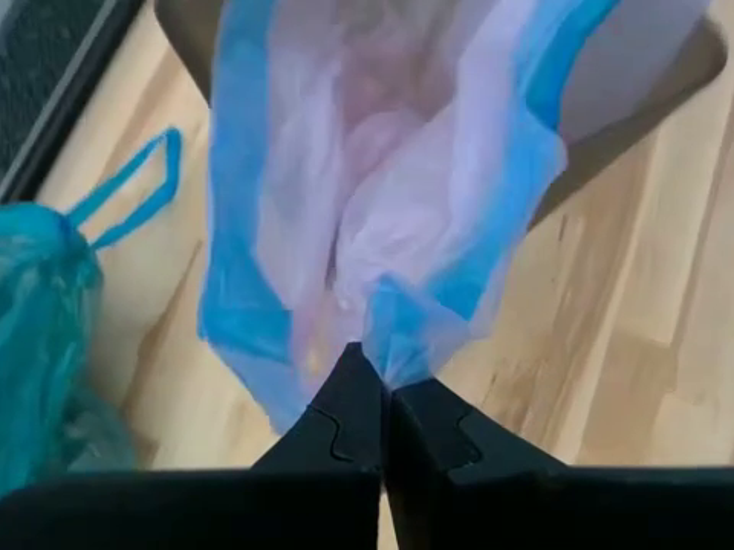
Pixel 646,451 is less than 18cm from camera, true?

No

Which is nearer to the camera, would you say: pixel 57,339 or pixel 179,208?

Pixel 57,339

Compute the depth of pixel 529,333 in camera coordinates.

Approx. 41.5cm

Next, the distance between pixel 129,252 and pixel 266,437.

Approx. 21.4cm

